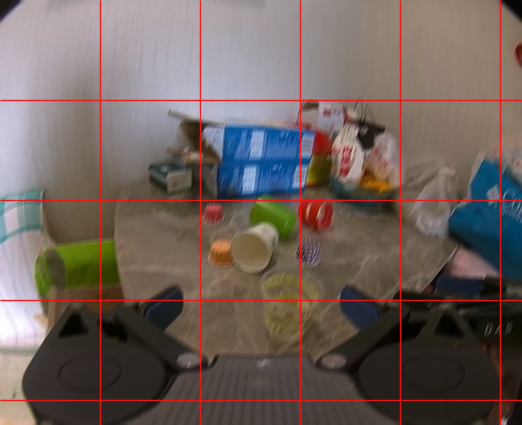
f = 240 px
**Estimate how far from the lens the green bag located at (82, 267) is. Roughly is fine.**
The green bag located at (82, 267) lies at roughly 16 in from the camera.

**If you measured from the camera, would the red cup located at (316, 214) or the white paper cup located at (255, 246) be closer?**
Looking at the red cup located at (316, 214) and the white paper cup located at (255, 246), what sits nearer the lens is the white paper cup.

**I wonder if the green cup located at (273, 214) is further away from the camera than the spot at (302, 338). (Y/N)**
Y

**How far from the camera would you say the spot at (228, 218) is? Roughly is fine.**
The estimated depth of the spot at (228, 218) from the camera is 23 in.

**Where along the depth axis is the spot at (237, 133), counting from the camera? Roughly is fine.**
Measured from the camera, the spot at (237, 133) is 24 in away.

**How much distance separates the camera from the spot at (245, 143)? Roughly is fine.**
Seen from the camera, the spot at (245, 143) lies at a depth of 25 in.

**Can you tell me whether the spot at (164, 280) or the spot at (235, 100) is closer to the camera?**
Looking at the spot at (164, 280) and the spot at (235, 100), the camera sits closer to the spot at (164, 280).

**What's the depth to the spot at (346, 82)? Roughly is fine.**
As far as I can tell, the spot at (346, 82) is 40 in from the camera.

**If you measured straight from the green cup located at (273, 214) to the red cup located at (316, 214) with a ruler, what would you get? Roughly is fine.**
Measured in 3D, the distance from the green cup located at (273, 214) to the red cup located at (316, 214) is 4 in.

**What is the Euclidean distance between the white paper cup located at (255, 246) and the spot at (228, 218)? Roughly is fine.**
distance from the white paper cup located at (255, 246) to the spot at (228, 218) is roughly 8 in

